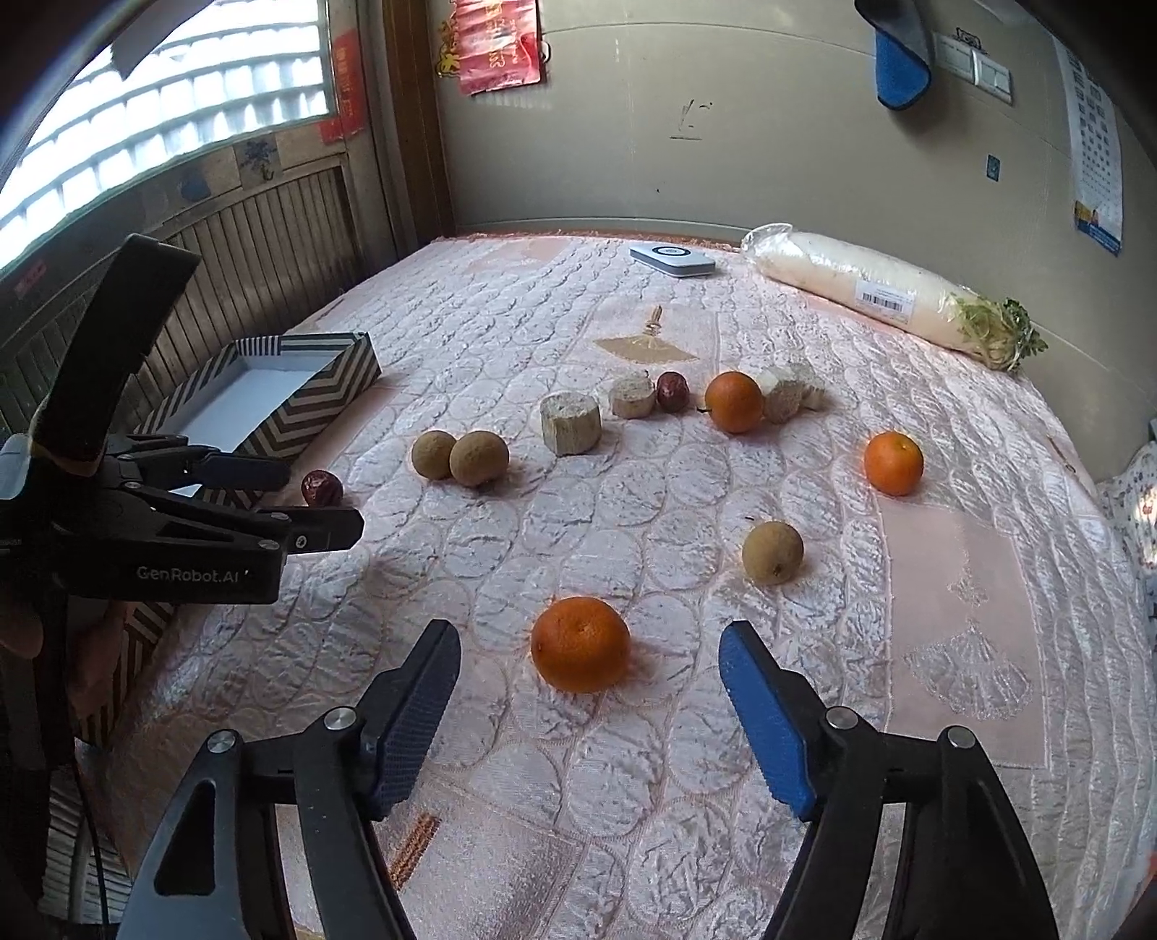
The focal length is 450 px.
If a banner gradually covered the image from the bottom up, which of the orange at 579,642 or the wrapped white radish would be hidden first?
the orange

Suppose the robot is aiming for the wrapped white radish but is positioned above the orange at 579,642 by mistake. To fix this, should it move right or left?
right

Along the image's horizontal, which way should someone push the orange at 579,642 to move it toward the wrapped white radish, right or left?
right

